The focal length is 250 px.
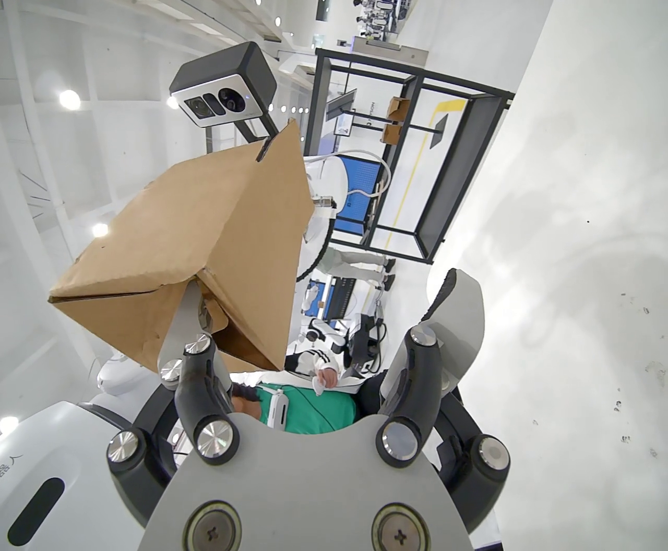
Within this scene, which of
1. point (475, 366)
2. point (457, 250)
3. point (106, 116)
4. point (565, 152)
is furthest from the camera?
point (106, 116)

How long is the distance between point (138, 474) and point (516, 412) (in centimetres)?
32.0

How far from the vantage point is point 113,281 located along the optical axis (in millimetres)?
100

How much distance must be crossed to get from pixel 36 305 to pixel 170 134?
2709 mm

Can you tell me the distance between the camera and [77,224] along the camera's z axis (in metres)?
2.75

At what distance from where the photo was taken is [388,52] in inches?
106.18

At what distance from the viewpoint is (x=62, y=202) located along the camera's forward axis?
2572 millimetres

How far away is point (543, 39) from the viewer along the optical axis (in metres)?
0.27

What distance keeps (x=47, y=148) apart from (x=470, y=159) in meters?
3.65

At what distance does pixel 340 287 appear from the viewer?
331.5 centimetres

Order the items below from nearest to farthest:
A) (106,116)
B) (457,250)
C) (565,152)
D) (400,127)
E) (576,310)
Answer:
(576,310) → (565,152) → (457,250) → (400,127) → (106,116)

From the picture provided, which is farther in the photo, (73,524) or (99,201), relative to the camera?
(99,201)

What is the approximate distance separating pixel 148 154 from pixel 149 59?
1.21m

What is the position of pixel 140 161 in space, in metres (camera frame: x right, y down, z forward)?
(-2.368, -1.386, 3.308)

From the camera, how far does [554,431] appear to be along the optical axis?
19.4 cm

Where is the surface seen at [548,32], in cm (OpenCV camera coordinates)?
(27.4, -27.8, 25.9)

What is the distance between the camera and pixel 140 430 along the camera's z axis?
0.239 ft

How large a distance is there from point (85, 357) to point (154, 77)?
376.2cm

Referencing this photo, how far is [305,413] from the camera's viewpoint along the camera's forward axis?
1.02 metres

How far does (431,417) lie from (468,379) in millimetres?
342

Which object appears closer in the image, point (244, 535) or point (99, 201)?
point (244, 535)

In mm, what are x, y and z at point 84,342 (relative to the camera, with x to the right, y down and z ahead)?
(-2924, 945, 3066)

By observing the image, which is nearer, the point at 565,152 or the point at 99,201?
the point at 565,152
